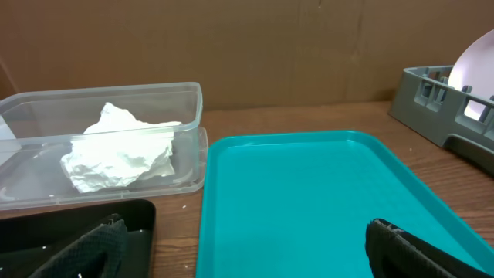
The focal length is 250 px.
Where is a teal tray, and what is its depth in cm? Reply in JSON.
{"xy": [299, 188], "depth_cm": 36.2}
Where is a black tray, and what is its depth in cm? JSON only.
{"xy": [29, 232], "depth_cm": 26.9}
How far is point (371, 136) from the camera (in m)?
0.457
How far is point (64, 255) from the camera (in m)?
0.064
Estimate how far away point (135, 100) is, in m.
0.457
